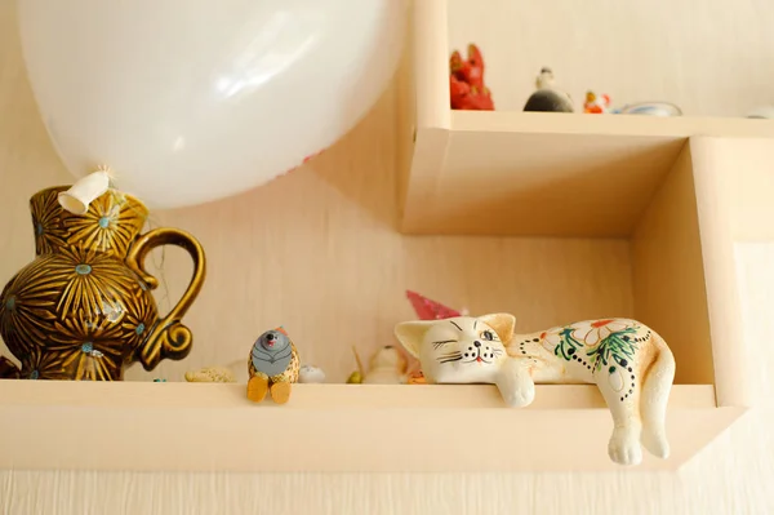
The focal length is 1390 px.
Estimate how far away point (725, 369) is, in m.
1.00
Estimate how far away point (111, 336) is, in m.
1.02
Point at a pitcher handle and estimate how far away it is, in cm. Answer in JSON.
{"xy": [170, 324], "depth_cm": 106.1}
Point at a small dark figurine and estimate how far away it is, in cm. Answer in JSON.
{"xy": [272, 367], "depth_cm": 97.0}
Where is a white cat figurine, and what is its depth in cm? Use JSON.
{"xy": [557, 360], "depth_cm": 100.8}
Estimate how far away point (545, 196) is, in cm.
118.2
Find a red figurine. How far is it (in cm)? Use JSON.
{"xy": [468, 81], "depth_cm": 115.8}
